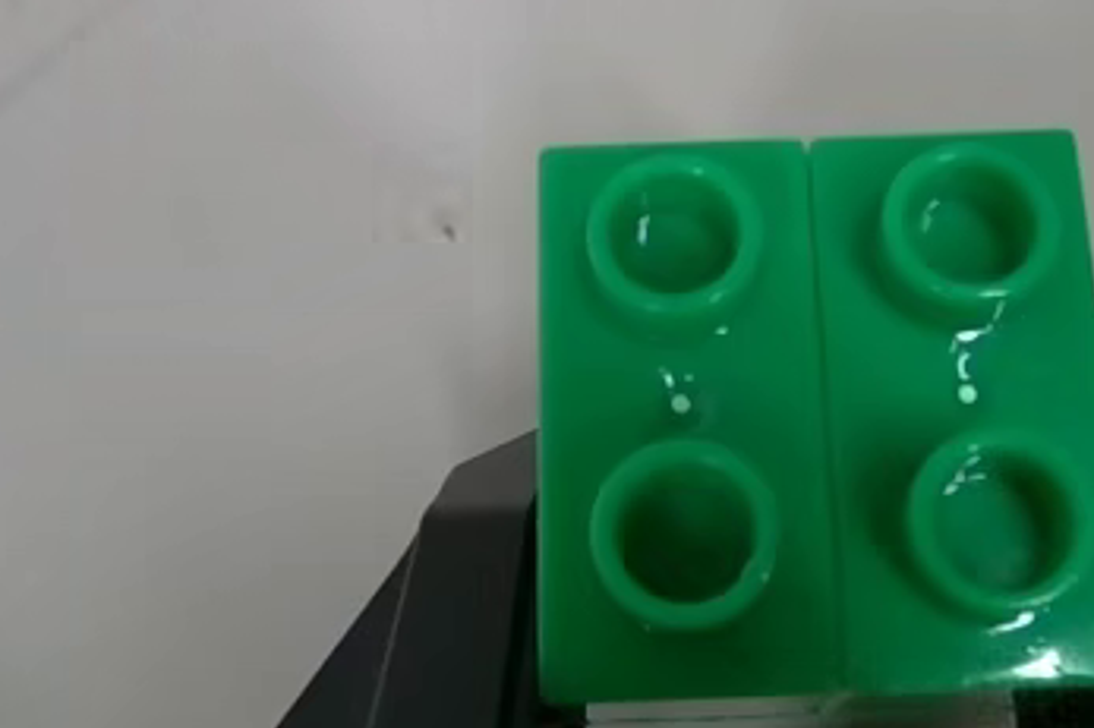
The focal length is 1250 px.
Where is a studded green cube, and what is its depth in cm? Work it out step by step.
Position in the image: (833, 464)
Edges: (826, 143), (846, 701)
Size in pixels = √((846 - 826)² + (701 - 143)²) = 558 px
Real size ≈ 3.3 cm
Depth = focal length × real size / size in pixels = 1250 × 3.3 / 558 = 7.4 cm
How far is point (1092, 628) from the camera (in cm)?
6.8
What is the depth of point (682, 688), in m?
0.07
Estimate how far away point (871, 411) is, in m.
0.07
